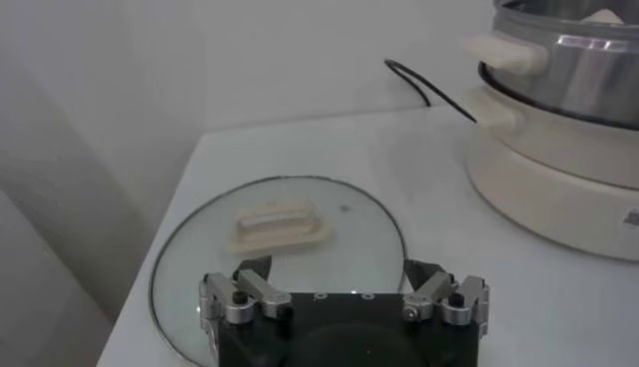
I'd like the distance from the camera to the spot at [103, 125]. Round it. I'd say 23 inches.
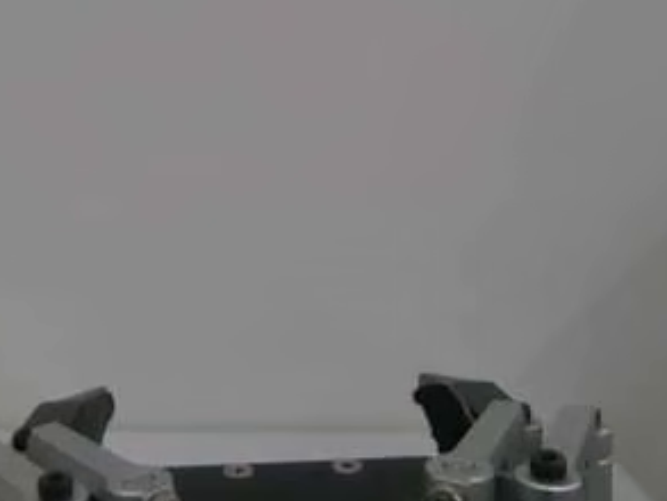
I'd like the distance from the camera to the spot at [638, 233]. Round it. I'd say 23 inches.
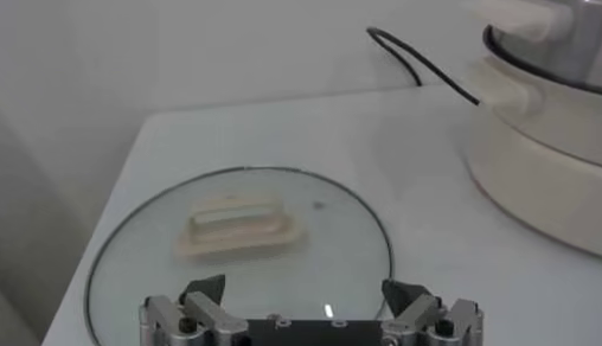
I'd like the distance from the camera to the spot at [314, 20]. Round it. I'd say 23 inches.
